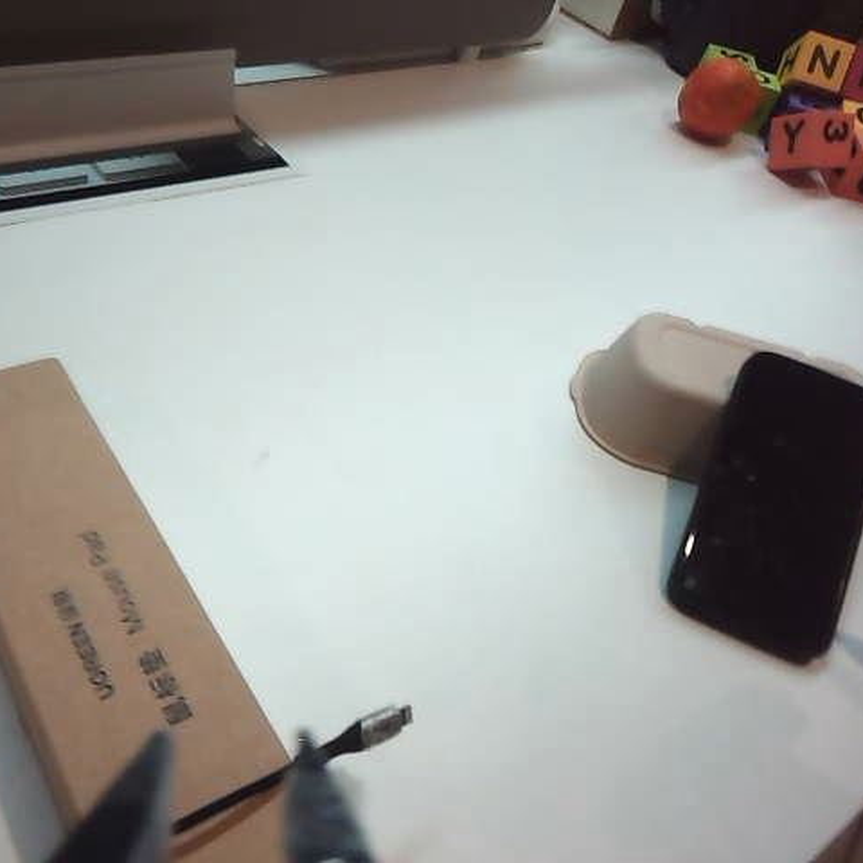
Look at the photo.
the phone horizontal side vs hand: right
sideways offset of the box located at 112,651 from fingertips: left: 2.4 in
the phone distance along gripper axis: 11.0 in
